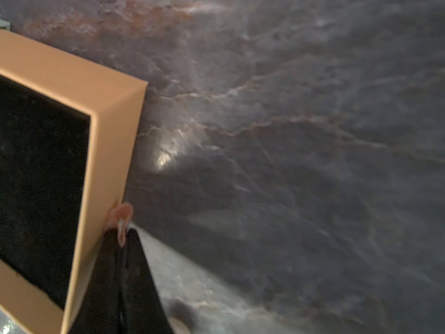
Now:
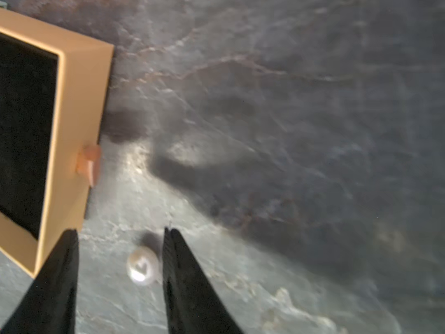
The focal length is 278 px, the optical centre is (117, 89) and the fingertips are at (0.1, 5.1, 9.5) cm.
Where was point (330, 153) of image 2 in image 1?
[443, 255]
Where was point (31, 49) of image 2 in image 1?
[51, 103]
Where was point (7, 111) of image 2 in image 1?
[18, 167]
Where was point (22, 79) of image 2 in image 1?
[39, 136]
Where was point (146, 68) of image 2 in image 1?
[185, 117]
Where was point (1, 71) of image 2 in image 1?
[11, 122]
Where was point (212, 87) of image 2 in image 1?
[275, 151]
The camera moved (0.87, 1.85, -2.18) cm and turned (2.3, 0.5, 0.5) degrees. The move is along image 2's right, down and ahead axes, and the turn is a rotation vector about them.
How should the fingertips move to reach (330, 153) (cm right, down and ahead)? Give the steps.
In image 1: (443, 255)
Lens distortion: small
Without the rotation = (443, 255) rotated by (-2.3, -0.5, -0.5) degrees = (447, 266)
Disparity in x = 447 − 330 = 117 px
Pixels from centre = 447 − 117 = 330 px
Depth = (focal length × move right − pixels from centre × move ahead) ÷ disparity = (278 × 0.87 − 330 × (-2.18)) ÷ 117 = (241.86 − (-719.4)) ÷ 117 = 961.26 ÷ 117 = 8.2 cm
Right of the camera = (x − centre x) × depth ÷ focal length = (330 − 117) × 8.2 ÷ 278 = 6.3 cm
Down from the camera = (y − centre y) × depth ÷ focal length = (153 − 89) × 8.2 ÷ 278 = 1.9 cm
Offset = (right, down, depth) − fingertips = (6.3, 1.9, 8.2) − (0.1, 5.1, 9.5) = (6.2, -3.2, -1.3) cm
If I closed now, would that point be between the fingertips? no
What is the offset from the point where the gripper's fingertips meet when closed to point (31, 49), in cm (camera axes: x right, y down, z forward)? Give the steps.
In image 1: (51, 103)
Lens distortion: small
Without the rotation = (51, 103) rotated by (-2.3, -0.5, -0.5) degrees = (48, 115)
Disparity in y = 115 − 49 = 66 px
Pixels from centre = 115 − 89 = 26 px
Depth = (focal length × move down − pixels from centre × move ahead) ÷ disparity = (278 × 1.85 − 26 × (-2.18)) ÷ 66 = (514.3 − (-56.68)) ÷ 66 = 570.98 ÷ 66 = 8.7 cm
Right of the camera = (x − centre x) × depth ÷ focal length = (31 − 117) × 8.7 ÷ 278 = -2.7 cm
Down from the camera = (y − centre y) × depth ÷ focal length = (49 − 89) × 8.7 ÷ 278 = -1.3 cm
Offset = (right, down, depth) − fingertips = (-2.7, -1.3, 8.7) − (0.1, 5.1, 9.5) = (-2.8, -6.4, -0.8) cm
If I closed now, would that point be between the fingertips? no
